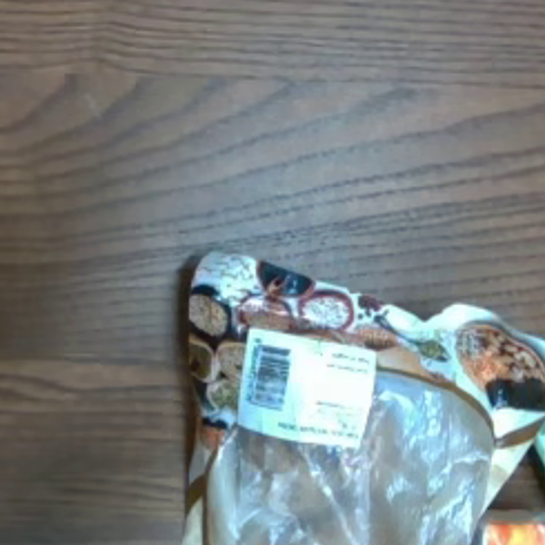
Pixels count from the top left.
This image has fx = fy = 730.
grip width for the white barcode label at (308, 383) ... 0.05 meters
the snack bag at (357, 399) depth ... 0.27 meters
